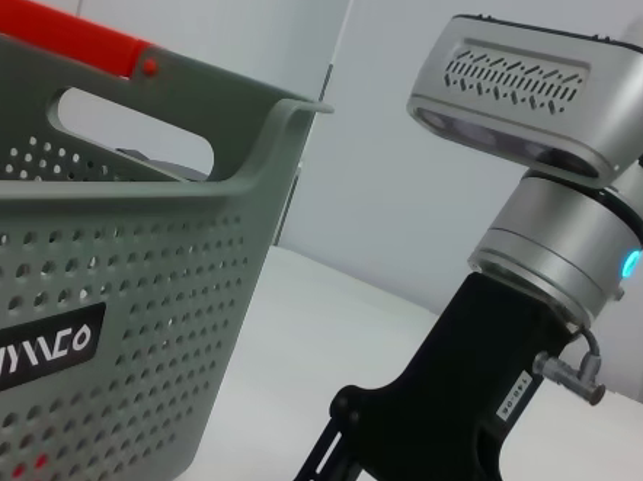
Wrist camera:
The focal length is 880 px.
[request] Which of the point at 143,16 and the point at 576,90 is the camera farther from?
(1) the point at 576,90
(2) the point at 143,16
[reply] (2)
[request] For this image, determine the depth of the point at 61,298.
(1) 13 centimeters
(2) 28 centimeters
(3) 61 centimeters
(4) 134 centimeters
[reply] (2)
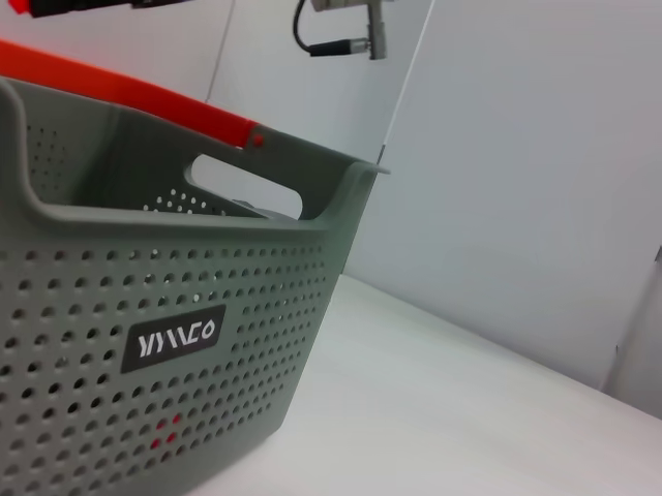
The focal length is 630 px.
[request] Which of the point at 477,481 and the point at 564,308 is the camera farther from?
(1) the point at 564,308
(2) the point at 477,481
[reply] (1)
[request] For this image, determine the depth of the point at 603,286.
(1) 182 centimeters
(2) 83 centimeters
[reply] (2)
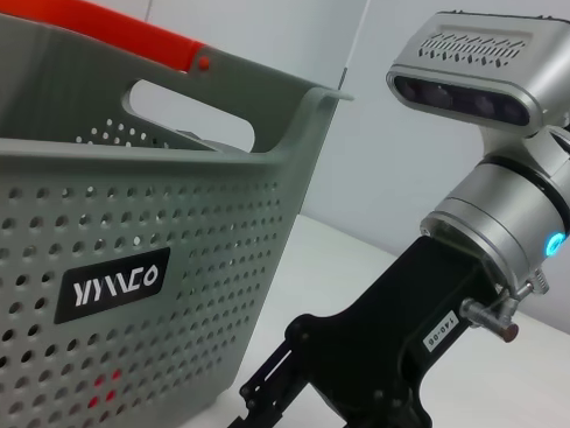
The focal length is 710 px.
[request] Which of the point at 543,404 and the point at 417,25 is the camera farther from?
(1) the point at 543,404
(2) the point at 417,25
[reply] (2)
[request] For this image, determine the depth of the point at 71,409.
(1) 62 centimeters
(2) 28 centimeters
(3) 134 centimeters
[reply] (2)
